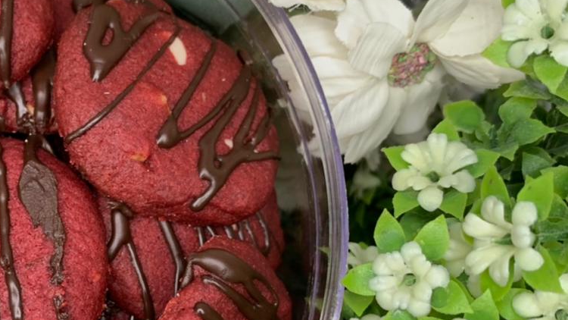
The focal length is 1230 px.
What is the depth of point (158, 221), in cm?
29.5
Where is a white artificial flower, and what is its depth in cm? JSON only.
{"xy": [397, 58], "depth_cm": 29.6}
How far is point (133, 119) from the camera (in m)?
0.28
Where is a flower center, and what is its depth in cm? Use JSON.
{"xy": [412, 65], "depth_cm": 29.7}
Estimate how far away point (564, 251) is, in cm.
24.4
